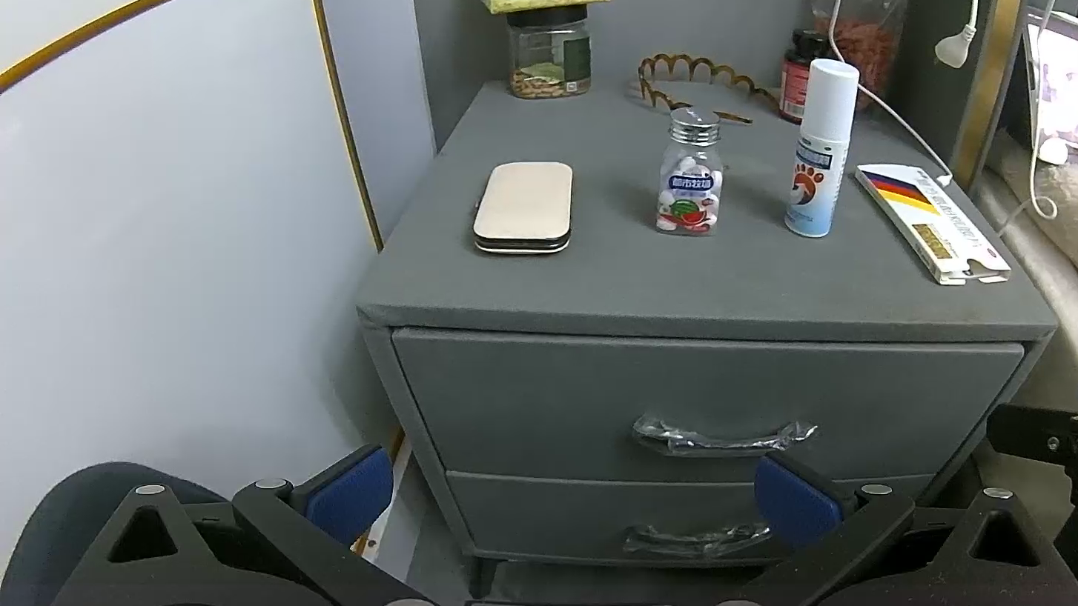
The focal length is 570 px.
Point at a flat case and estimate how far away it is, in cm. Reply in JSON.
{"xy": [523, 208], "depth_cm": 39.1}
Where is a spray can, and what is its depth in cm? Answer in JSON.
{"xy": [820, 149], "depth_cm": 32.2}
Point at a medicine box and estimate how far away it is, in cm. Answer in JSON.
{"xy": [931, 223], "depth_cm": 36.6}
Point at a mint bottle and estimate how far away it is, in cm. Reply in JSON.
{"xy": [692, 175], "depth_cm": 35.0}
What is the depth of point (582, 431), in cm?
42.5
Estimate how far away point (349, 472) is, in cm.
11.4
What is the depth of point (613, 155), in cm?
48.0
